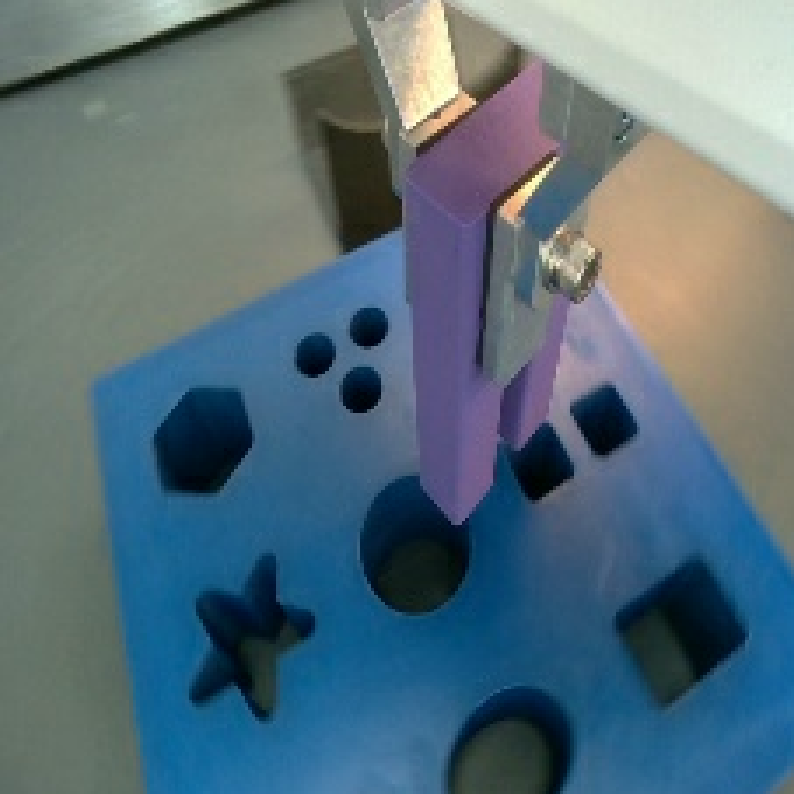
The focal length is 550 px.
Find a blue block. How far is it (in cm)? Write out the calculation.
Pixel: (257, 494)
Opposite edges: (125, 609), (756, 521)
Span in pixels = sqrt((756 - 125)**2 + (609 - 521)**2) = 637 px
True span ~ 24.1 cm
Depth = focal length * true span / span in pixels = 550 * 24.1 / 637 = 20.8 cm
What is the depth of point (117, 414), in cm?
23.6
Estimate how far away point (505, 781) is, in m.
0.22
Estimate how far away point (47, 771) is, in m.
0.23
